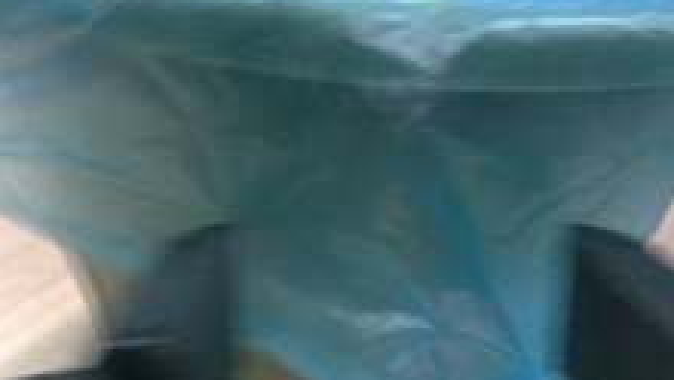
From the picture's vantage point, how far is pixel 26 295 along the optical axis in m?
0.299

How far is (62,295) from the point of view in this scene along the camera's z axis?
0.300 m

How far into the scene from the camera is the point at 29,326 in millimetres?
285

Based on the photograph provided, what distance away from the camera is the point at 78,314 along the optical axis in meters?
0.292

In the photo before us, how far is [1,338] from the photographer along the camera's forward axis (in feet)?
0.916

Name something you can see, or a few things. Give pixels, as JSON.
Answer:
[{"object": "bag", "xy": [421, 323]}]
